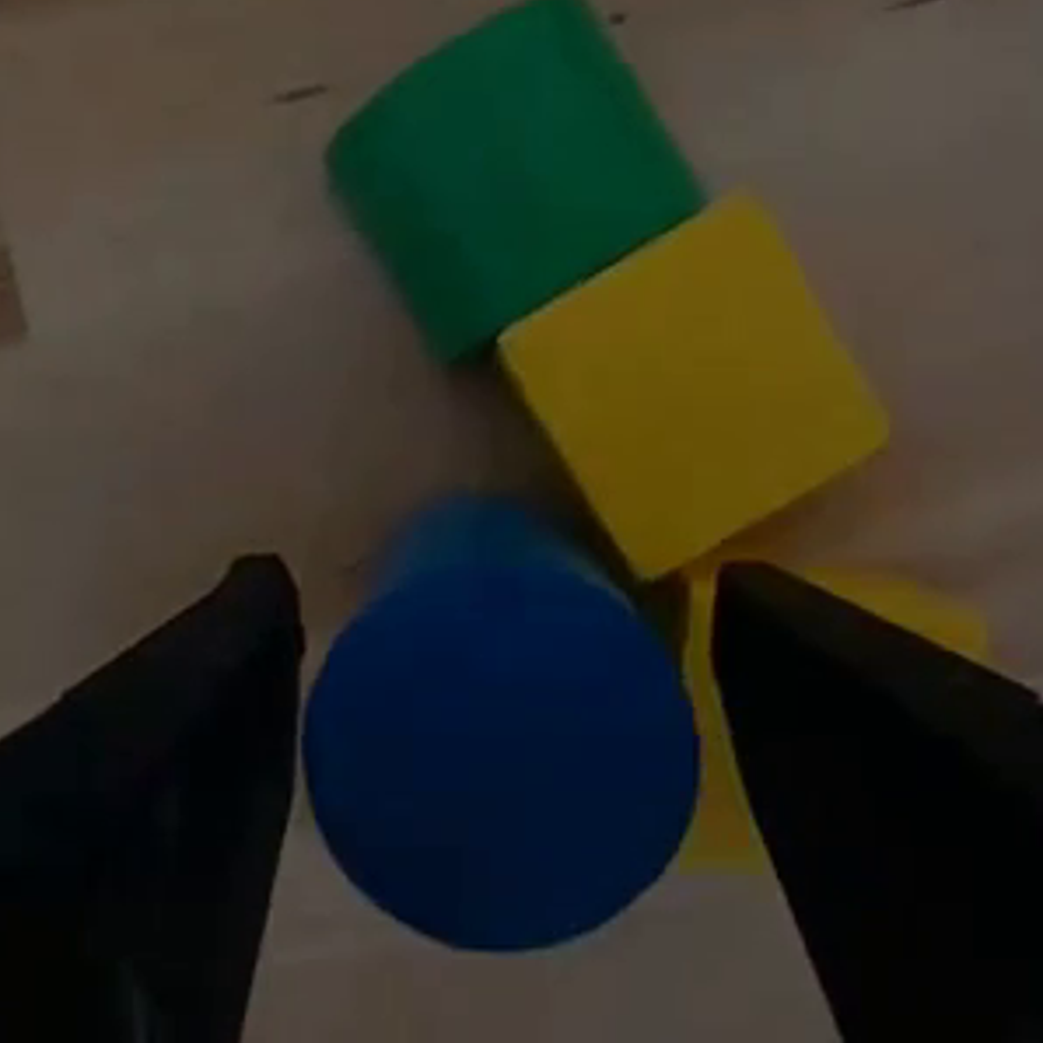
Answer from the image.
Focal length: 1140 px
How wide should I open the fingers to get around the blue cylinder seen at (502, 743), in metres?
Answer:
around 0.03 metres
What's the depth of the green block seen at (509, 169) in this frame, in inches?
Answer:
around 4 inches
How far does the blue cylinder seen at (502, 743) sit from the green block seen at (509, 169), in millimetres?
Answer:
around 57 millimetres
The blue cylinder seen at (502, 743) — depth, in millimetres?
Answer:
around 83 millimetres
